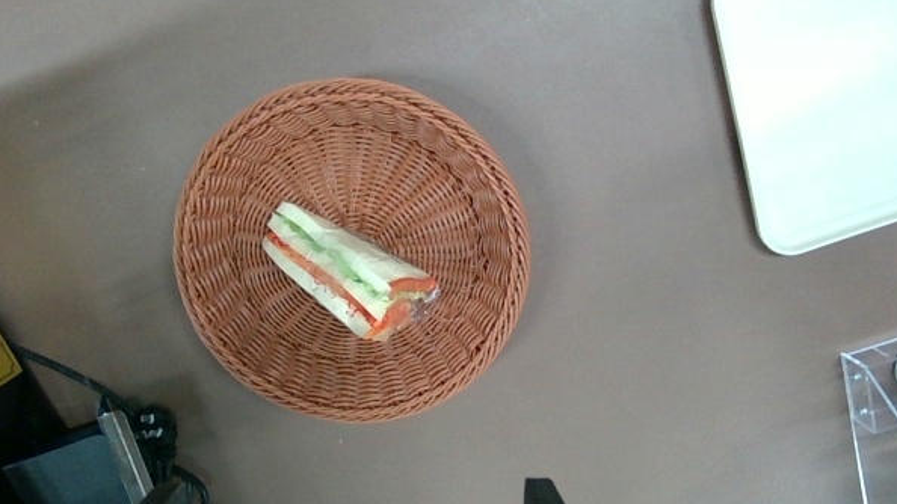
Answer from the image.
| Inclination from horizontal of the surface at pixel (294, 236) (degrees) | 42 degrees |
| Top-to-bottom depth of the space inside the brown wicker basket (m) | 0.04 meters |
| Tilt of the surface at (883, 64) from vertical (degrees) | 90 degrees |
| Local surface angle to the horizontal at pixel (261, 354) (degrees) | 59 degrees |
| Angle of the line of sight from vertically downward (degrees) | 14 degrees |
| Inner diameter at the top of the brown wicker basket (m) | 0.27 meters |
